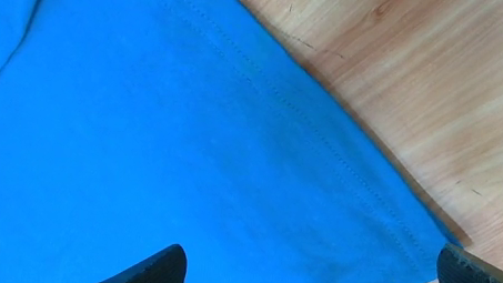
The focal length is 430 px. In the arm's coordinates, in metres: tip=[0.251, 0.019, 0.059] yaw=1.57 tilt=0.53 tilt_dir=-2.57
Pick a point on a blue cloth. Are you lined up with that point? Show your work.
Blue cloth: at (147, 121)
Spot straight below the gripper: (344, 206)
Error right in the image ~ -0.092 m
Error up in the image ~ 0.032 m
Image right, in the arm's axes = (cos(yaw), sin(yaw)) = (cos(1.57), sin(1.57)) = (0.001, 1.000)
Image up, in the arm's axes = (-sin(yaw), cos(yaw)) = (-1.000, 0.001)
Move = error right * image right + error up * image up = -0.092 * (0.001, 1.000) + 0.032 * (-1.000, 0.001) = (-0.032, -0.092) m
Target = tip + move = (0.251, 0.019) + (-0.032, -0.092) = (0.219, -0.073) m
Distance to move = sqrt((-0.032)**2 + (-0.092)**2) = 0.097 m
Lined up (within 0.02 m)? 0.097 >= 0.02, so no
